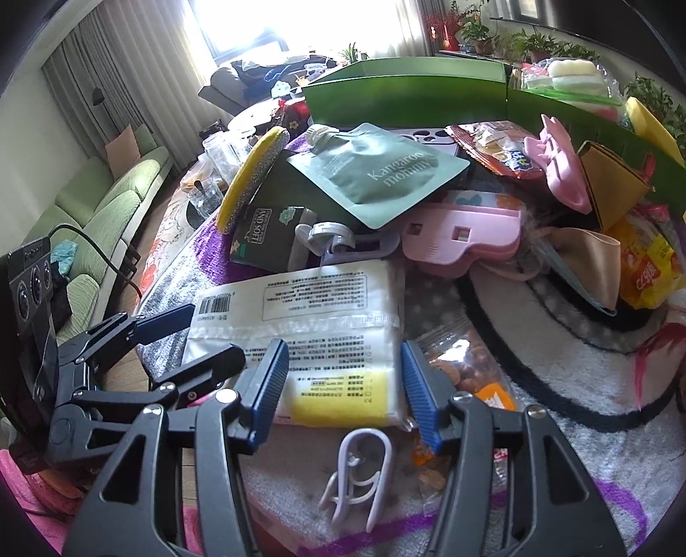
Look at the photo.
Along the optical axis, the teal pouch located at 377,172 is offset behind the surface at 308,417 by 6 cm.
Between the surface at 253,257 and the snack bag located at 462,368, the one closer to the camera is the snack bag located at 462,368.
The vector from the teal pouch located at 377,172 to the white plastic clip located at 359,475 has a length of 17 cm.
